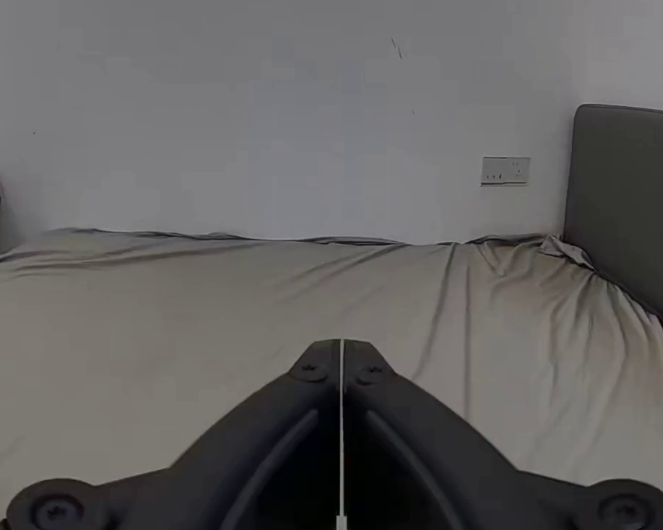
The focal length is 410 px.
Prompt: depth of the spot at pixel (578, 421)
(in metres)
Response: around 0.600 m

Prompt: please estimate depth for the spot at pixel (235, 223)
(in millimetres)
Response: around 1385 mm

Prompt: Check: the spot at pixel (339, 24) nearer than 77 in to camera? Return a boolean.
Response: true

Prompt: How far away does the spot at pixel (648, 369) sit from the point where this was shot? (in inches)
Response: around 26.5 in

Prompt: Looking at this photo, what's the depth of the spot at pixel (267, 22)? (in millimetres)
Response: around 1106 mm

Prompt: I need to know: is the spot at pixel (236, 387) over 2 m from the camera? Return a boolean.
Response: false

